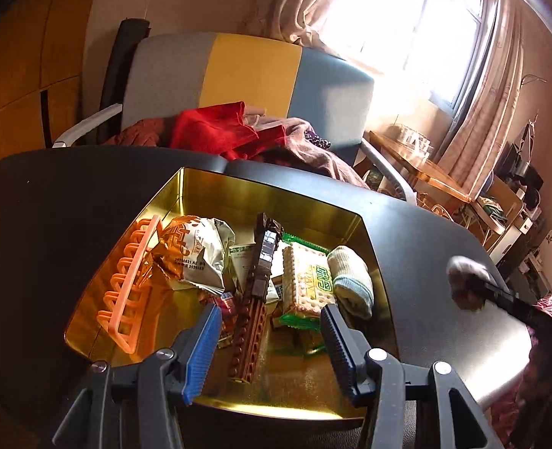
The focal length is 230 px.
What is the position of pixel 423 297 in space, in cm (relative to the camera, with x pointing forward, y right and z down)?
(32.0, 24.8, 11.4)

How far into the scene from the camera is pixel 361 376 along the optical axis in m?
0.064

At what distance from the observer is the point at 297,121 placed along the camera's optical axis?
737 millimetres

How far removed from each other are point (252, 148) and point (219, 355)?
1.933ft

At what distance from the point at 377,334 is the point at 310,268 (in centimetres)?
10.2

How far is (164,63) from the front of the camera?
2.497ft

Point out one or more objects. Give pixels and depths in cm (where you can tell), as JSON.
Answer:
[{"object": "crumpled snack packet", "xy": [195, 251], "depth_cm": 19.6}, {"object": "gold tin", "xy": [275, 192], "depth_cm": 33.0}, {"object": "wooden side table", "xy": [420, 163]}, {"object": "rolled pale sock", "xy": [351, 281], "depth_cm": 21.1}, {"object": "cracker pack", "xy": [306, 281], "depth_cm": 20.6}, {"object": "orange rack", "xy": [131, 281], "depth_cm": 16.0}]

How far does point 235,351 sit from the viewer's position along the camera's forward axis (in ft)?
0.474

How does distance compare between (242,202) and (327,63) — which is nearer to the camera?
(242,202)

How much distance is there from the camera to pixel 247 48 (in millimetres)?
787

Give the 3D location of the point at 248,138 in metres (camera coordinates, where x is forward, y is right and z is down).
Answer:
(0.664, -0.080, -0.259)

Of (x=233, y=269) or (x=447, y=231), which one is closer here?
(x=233, y=269)

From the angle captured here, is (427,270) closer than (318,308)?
No

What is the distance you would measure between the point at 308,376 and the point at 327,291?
0.280ft

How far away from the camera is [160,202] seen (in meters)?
0.265

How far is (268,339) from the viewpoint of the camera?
208 mm

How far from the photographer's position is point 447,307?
31.4 cm

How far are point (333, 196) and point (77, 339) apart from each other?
1.584ft
